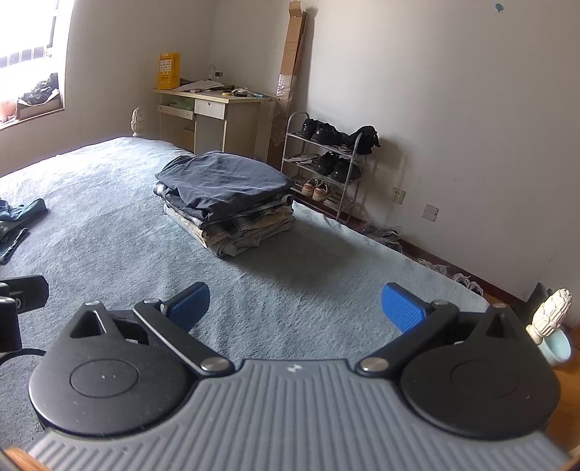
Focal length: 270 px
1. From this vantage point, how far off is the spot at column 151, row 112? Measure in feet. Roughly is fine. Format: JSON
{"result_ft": 6}
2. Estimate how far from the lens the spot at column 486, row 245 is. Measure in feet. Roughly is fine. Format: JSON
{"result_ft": 4}
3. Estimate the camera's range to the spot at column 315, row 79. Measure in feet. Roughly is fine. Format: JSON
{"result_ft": 5}
